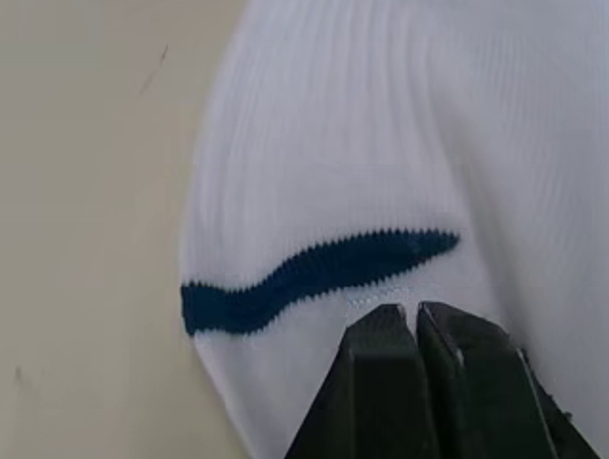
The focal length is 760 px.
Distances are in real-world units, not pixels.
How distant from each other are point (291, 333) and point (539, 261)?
0.035 metres

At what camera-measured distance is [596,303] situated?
9.5 centimetres

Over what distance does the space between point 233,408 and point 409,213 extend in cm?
3.6

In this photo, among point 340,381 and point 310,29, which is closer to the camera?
point 340,381

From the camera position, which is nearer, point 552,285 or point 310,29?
point 552,285

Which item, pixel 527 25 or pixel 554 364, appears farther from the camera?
pixel 527 25

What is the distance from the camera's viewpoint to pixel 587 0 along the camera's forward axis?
120mm

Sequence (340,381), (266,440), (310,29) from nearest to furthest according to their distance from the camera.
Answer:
1. (340,381)
2. (266,440)
3. (310,29)

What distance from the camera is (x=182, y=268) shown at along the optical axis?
0.111m

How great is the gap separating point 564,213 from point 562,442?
0.139 feet

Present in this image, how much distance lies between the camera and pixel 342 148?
0.373 feet

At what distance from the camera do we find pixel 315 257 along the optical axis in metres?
0.107

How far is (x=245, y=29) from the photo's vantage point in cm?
13.1

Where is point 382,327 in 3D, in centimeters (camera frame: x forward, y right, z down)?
(8.7, 0.9, 1.1)

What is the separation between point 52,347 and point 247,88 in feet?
0.162

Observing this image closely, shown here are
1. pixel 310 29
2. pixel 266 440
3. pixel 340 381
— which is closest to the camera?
pixel 340 381

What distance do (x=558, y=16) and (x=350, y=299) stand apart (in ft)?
0.188

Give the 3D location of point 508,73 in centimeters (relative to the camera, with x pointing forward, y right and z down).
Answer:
(11.5, 3.1, -2.4)

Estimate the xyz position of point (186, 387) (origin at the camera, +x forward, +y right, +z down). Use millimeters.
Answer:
(104, -16, 21)

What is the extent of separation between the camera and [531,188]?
0.105m

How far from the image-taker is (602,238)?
9.8cm

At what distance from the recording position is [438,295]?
0.102 m
